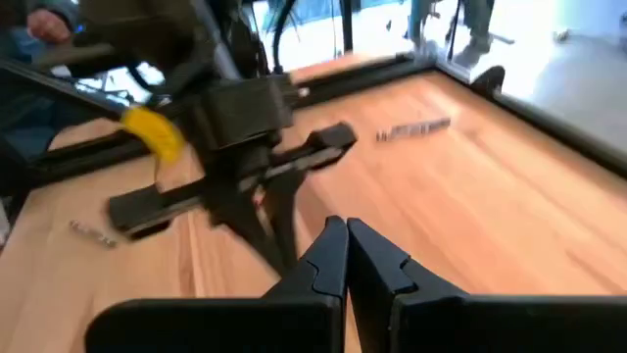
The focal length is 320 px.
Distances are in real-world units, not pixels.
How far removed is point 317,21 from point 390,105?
3091mm

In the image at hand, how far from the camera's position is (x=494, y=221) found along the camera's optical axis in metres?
0.35

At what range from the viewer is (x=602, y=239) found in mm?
320

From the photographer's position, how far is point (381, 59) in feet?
2.13

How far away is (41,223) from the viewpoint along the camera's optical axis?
423 mm

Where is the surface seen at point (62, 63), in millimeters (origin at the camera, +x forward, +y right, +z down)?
(751, -616, -270)

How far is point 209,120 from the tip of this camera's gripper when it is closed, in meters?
0.11

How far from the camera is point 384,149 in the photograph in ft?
1.52

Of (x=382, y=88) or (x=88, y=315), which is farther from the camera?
(x=382, y=88)

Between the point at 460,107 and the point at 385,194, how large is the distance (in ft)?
0.79

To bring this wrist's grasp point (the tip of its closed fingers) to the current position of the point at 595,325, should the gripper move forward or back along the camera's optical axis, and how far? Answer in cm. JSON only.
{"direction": "back", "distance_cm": 7.4}

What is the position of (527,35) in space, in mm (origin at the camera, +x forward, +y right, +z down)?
(2753, 1814, -1228)

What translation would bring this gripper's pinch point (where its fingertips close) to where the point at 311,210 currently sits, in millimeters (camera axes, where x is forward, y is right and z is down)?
(283, -21, 23)

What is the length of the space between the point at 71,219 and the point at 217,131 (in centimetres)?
38.0

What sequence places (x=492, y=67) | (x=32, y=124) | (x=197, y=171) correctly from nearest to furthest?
(x=197, y=171), (x=492, y=67), (x=32, y=124)

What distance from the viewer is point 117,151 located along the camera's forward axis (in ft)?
1.66

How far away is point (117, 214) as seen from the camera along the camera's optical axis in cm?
18.3

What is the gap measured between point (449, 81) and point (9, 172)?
28.20 inches

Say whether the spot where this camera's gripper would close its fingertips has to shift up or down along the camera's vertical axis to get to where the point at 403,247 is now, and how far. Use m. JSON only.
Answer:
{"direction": "down", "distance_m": 0.057}

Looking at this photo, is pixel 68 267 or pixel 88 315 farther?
pixel 68 267

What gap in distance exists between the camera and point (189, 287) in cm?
32.9

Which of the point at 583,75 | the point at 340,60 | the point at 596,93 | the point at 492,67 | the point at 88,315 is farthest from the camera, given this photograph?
the point at 583,75

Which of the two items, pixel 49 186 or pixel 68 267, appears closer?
pixel 68 267

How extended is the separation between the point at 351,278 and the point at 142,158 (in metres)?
0.52

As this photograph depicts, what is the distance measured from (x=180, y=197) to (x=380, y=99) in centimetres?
43.5

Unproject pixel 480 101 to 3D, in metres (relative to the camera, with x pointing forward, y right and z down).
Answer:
(0.532, 0.270, -0.126)

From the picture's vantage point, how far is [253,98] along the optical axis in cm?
17.8
